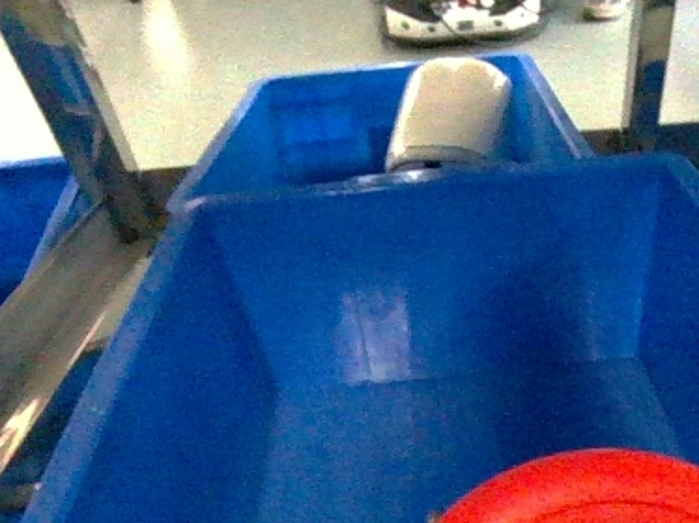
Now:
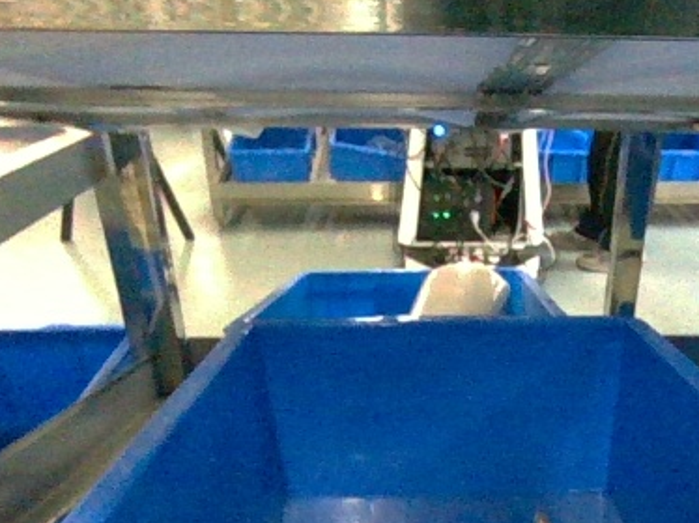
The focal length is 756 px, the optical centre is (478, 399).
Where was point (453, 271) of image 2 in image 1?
[441, 67]
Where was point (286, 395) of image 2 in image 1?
[257, 280]
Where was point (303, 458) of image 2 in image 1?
[289, 348]
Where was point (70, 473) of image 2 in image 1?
[37, 363]
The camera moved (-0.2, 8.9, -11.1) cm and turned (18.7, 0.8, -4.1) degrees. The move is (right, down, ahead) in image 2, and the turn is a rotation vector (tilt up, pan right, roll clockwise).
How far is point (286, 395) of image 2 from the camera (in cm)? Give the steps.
Match in image 1: (257, 280)
Lens distortion: small
Corrected for the turn = (257, 280) rotated by (-18.7, -0.8, 4.1) degrees = (246, 513)
Parallax in y = 513 - 395 = 118 px
Pixels from centre = 513 - 399 = 114 px
Depth = (focal length * move down - pixels from centre * move ahead) / parallax = (756 * 8.9 - 114 * (-11.1)) / 118 = (6728.4 - (-1265.4)) / 118 = 7993.8 / 118 = 67.7 cm
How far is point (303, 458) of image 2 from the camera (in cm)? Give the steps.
Match in image 1: (289, 348)
Lens distortion: small
Corrected for the turn = (289, 348) rotated by (-18.7, -0.8, 4.1) degrees = (267, 585)
Parallax in y = 585 - 458 = 127 px
Pixels from centre = 585 - 399 = 186 px
Depth = (focal length * move down - pixels from centre * move ahead) / parallax = (756 * 8.9 - 186 * (-11.1)) / 127 = (6728.4 - (-2064.6)) / 127 = 8793 / 127 = 69.2 cm
